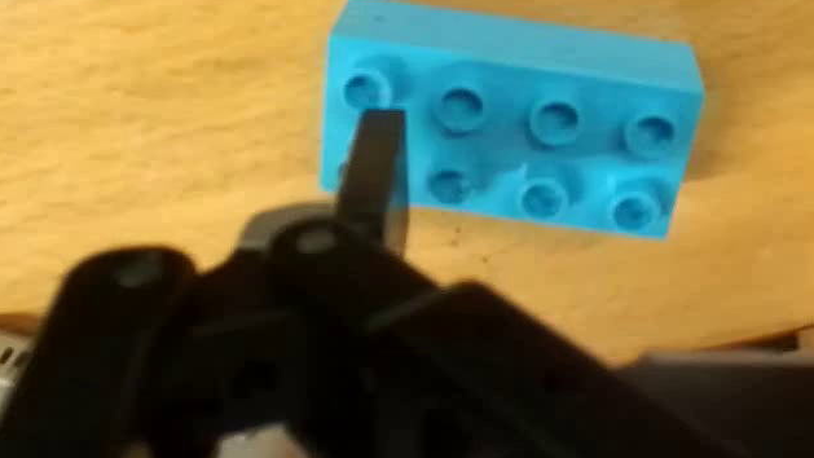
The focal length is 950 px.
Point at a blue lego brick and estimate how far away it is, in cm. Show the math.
Position in the image: (553, 109)
Edges: (325, 91), (690, 144)
Size in pixels = √((690 − 325)² + (144 − 91)²) = 369 px
Real size ≈ 6.9 cm
Distance = focal length × real size ÷ size in pixels = 950 × 6.9 ÷ 369 = 17.8 cm
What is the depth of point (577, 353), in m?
0.089
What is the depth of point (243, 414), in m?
0.117
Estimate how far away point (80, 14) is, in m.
0.200
